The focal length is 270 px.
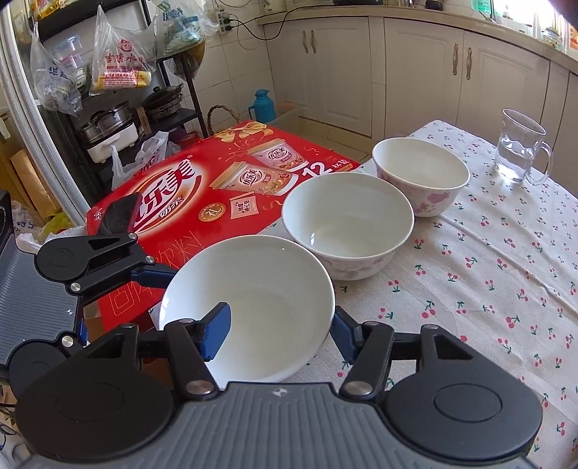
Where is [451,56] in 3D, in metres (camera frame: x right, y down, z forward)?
(0.687, -0.771, 0.703)

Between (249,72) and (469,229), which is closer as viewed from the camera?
(469,229)

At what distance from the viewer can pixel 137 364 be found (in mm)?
63

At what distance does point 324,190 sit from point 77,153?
45.39 inches

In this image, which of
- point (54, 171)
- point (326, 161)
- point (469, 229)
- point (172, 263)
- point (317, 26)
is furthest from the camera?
point (317, 26)

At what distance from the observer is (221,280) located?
17.0cm

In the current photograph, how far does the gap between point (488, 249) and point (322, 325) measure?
223 millimetres

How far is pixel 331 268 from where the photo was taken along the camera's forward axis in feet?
0.656

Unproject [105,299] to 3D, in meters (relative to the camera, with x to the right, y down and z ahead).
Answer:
(-0.219, 0.065, 0.282)

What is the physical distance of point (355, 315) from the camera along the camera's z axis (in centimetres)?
20.4

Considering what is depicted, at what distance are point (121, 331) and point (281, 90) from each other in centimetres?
188.7

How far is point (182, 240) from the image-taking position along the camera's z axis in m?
0.334

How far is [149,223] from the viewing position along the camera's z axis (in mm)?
376

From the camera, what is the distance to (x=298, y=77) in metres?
1.427

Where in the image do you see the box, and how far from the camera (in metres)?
[181, 202], 0.397 metres

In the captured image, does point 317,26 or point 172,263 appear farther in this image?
point 317,26

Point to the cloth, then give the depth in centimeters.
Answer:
[470, 271], 21.1 centimeters

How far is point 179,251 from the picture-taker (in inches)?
12.60

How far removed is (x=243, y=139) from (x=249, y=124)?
76 millimetres
